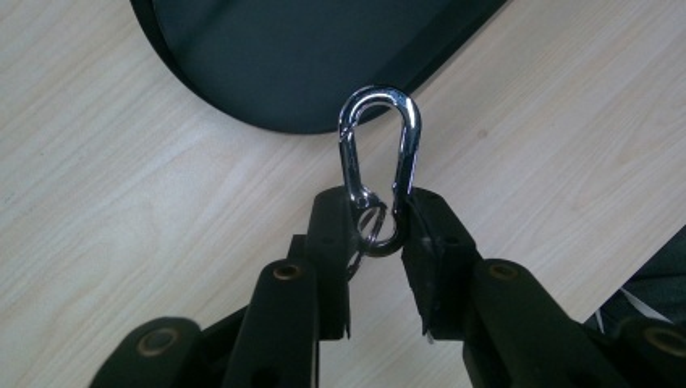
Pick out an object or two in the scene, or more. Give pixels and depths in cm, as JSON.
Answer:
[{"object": "silver carabiner", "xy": [377, 162], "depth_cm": 20.6}, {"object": "black oval tray", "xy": [308, 55], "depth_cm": 19.2}]

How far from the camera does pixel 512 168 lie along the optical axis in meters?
0.220

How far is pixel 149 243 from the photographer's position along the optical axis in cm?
19.1

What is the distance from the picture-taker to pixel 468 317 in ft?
0.252

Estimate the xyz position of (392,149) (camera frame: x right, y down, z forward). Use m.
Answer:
(0.029, -0.026, 0.206)

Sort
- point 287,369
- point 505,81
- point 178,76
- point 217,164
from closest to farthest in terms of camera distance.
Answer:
1. point 287,369
2. point 178,76
3. point 217,164
4. point 505,81

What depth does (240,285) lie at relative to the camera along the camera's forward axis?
0.202 metres

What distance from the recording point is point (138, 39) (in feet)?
0.586

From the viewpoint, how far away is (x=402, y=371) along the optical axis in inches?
8.90

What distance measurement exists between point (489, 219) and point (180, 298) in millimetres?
191

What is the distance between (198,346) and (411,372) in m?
0.204

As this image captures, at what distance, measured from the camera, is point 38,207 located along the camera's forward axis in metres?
0.181

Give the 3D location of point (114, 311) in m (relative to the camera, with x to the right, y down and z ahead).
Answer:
(-0.127, 0.065, 0.193)

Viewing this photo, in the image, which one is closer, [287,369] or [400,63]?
[287,369]

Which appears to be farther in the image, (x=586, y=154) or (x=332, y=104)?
(x=586, y=154)

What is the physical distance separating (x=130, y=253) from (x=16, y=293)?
6.0 cm

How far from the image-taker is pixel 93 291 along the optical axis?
0.190 meters
